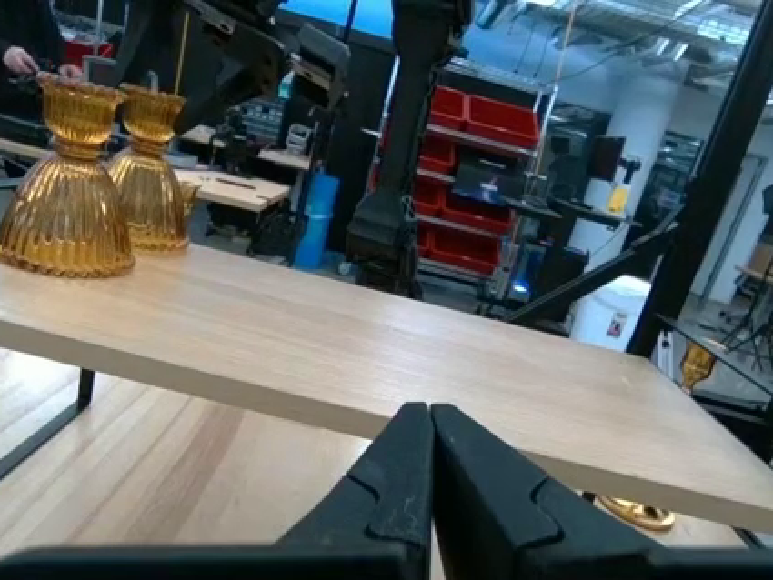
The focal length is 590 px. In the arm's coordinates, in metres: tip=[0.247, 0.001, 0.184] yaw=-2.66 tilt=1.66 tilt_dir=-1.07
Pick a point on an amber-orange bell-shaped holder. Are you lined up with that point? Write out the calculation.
Amber-orange bell-shaped holder: at (64, 235)
Spot straight below the gripper: below the picture
Gap right in the picture ~ -0.163 m
Gap up in the picture ~ 0.188 m
Picture right, in the arm's axes = (cos(yaw), sin(yaw)) = (cos(-2.66), sin(-2.66)) = (-0.886, -0.463)
Picture up, in the arm's axes = (-sin(yaw), cos(yaw)) = (0.463, -0.886)
Move = gap right * picture right + gap up * picture up = -0.163 * (-0.886, -0.463) + 0.188 * (0.463, -0.886) = (0.231, -0.091) m
Target = tip + move = (0.247, 0.001) + (0.231, -0.091) = (0.478, -0.090) m
Length of the move = sqrt(0.231**2 + (-0.091)**2) = 0.248 m
Lined up (within 0.02 m)? 0.248 >= 0.02, so no
